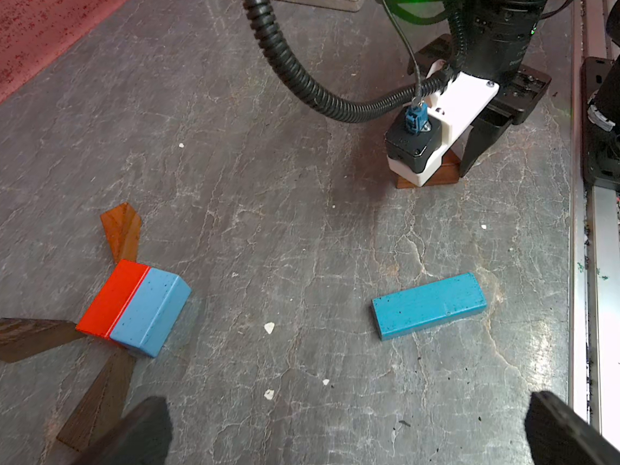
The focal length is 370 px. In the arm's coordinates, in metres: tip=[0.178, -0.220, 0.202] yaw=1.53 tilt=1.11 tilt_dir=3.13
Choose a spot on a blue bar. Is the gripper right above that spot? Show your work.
Blue bar: pixel (451, 298)
Going straight down, the gripper lands at: (365, 464)
Gap right in the picture ≈ 0.075 m
Gap up in the picture ≈ 0.105 m
Picture right, in the arm's axes = (cos(yaw), sin(yaw)) = (cos(1.53), sin(1.53)) = (0.041, 0.999)
Picture up, in the arm's axes = (-sin(yaw), cos(yaw)) = (-0.999, 0.041)
Move = gap right × picture right + gap up × picture up = 0.075 × (0.041, 0.999) + 0.105 × (-0.999, 0.041) = (-0.102, 0.079) m
Goal = tip + move = (0.178, -0.220) + (-0.102, 0.079) = (0.076, -0.141) m
Distance to move = √((-0.102)² + 0.079²) = 0.129 m
Lined up (within 0.02 m)? 0.129 ≥ 0.02, so no
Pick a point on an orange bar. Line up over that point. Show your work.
Orange bar: pixel (97, 323)
Going straight down, the gripper lands at: (365, 464)
Gap right in the picture ≈ -0.206 m
Gap up in the picture ≈ 0.086 m
Picture right, in the arm's axes = (cos(yaw), sin(yaw)) = (cos(1.53), sin(1.53)) = (0.041, 0.999)
Picture up, in the arm's axes = (-sin(yaw), cos(yaw)) = (-0.999, 0.041)
Move = gap right × picture right + gap up × picture up = -0.206 × (0.041, 0.999) + 0.086 × (-0.999, 0.041) = (-0.094, -0.202) m
Goal = tip + move = (0.178, -0.220) + (-0.094, -0.202) = (0.084, -0.422) m
Distance to move = √((-0.094)² + (-0.202)²) = 0.223 m
Already lined up (within 0.02 m)? 0.223 ≥ 0.02, so no
